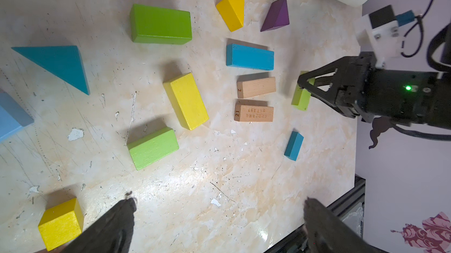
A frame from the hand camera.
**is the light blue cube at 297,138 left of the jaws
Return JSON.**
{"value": false}

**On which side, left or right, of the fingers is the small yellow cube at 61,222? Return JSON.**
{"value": "left"}

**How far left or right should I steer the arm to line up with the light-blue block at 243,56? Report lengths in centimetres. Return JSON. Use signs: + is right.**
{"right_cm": 4.2}

